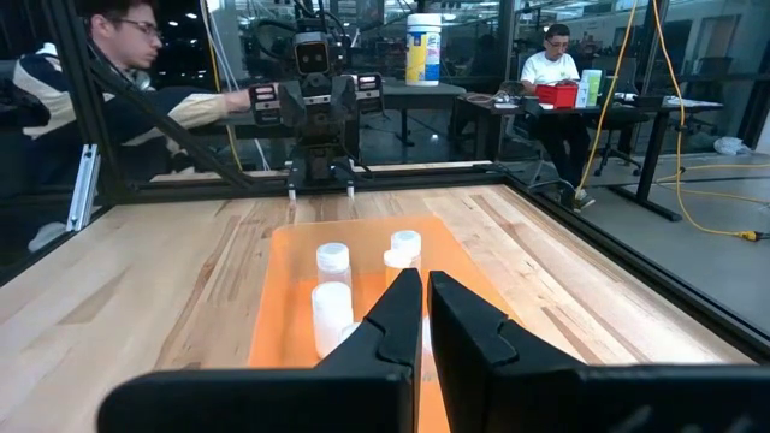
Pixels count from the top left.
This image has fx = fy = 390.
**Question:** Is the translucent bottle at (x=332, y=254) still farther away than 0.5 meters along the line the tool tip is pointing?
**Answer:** No.

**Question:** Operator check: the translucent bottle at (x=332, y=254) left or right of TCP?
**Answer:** Left, judging by the image.

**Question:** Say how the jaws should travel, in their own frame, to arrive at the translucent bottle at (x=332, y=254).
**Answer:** Move 0.069 meters left, 0.114 meters down and 0.252 meters forward.

